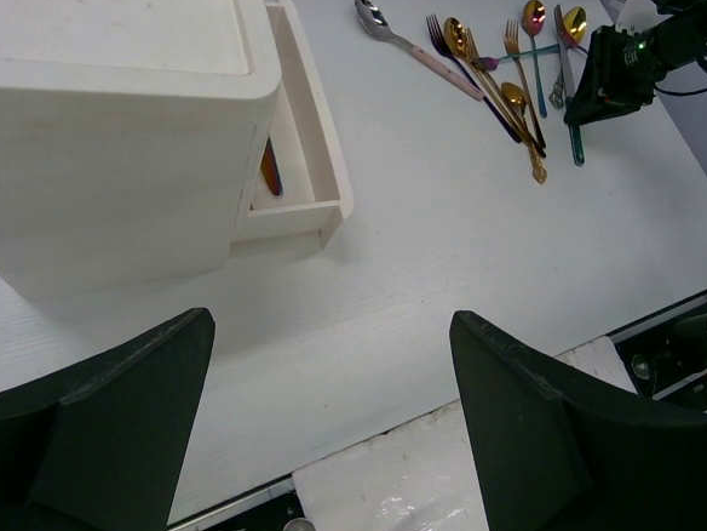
Pixel (388, 55) to pixel (421, 458), how far, in inches? Tell me briefly.
=> 19.2 inches
Pixel (253, 98) and pixel (558, 422): distance, in inches? Tell me briefly.
=> About 8.2 inches apart.
Give me the range from the camera to pixel (585, 519). (Unit: inches) Tell me briefly.
=> 2.8 inches, roughly.
Need depth of pixel (466, 253) from the camera. (Unit: inches) Tell me briefly.
=> Depth: 21.5 inches.
Estimate the camera's range to pixel (312, 506). (Unit: inches) Tell me briefly.
=> Close to 15.9 inches.
What is the depth value of pixel (253, 98), in inches? Tell me briefly.
=> Maybe 9.3 inches.
